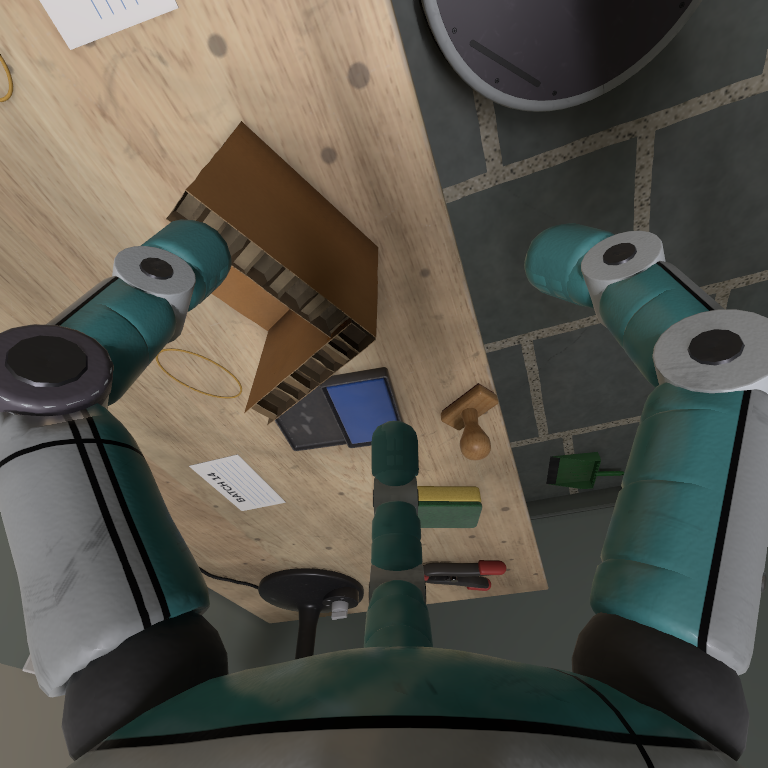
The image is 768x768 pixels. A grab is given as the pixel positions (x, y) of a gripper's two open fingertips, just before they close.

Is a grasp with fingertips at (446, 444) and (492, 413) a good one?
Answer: Yes

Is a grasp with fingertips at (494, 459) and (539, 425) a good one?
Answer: No

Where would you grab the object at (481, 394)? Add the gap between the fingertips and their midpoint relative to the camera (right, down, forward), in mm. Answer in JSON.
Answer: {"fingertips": [[454, 449], [496, 413]], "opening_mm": 70, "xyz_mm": [95, 51, 462]}

